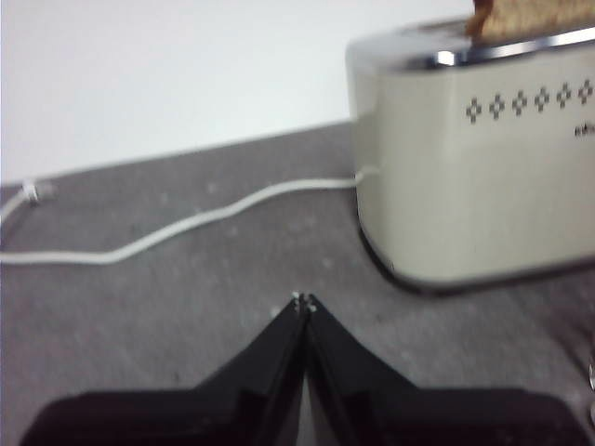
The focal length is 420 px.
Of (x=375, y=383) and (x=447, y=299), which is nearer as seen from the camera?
(x=375, y=383)

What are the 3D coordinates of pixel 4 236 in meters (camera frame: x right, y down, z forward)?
(-0.385, 0.017, 0.543)

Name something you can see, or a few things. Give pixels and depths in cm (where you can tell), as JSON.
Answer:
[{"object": "white power cord", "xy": [185, 223]}, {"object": "toaster", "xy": [482, 177], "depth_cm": 25.8}]

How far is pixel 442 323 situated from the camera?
11.77 inches

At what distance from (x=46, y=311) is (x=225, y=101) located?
0.471 meters

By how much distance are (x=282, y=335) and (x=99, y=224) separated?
0.501m

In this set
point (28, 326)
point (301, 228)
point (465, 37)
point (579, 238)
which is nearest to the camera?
point (465, 37)

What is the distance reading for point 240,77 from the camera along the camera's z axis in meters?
0.725

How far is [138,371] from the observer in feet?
0.997

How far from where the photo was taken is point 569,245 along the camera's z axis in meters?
0.294

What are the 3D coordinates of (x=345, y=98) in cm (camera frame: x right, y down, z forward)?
(7.5, -22.9, 77.5)

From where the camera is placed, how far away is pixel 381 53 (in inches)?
10.55

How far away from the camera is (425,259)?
0.295 meters

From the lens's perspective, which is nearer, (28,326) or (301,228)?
(28,326)

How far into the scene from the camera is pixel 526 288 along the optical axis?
1.039ft

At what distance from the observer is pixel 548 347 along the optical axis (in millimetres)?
269

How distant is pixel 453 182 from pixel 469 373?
118mm
